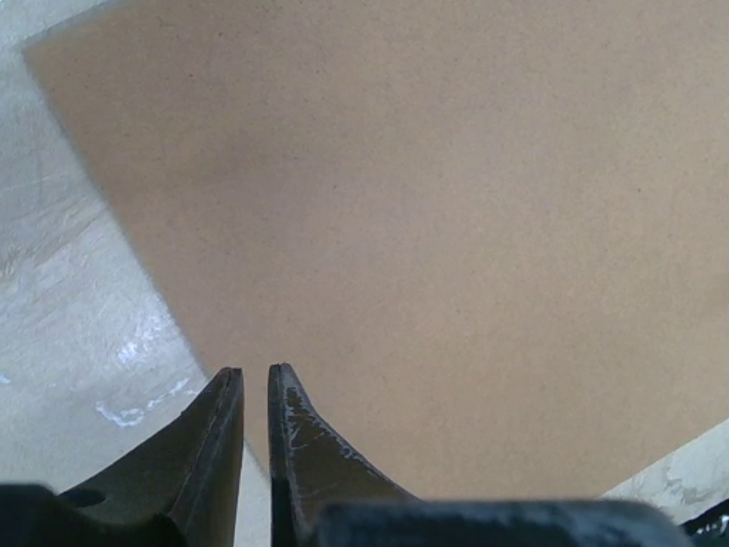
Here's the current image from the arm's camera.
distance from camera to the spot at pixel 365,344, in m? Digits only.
0.248
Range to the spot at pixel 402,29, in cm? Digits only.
21.0
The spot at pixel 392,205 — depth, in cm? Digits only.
23.1
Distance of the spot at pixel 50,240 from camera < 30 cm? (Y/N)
Y.
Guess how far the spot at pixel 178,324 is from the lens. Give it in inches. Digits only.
8.5
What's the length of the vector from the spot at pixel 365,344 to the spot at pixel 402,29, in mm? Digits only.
118
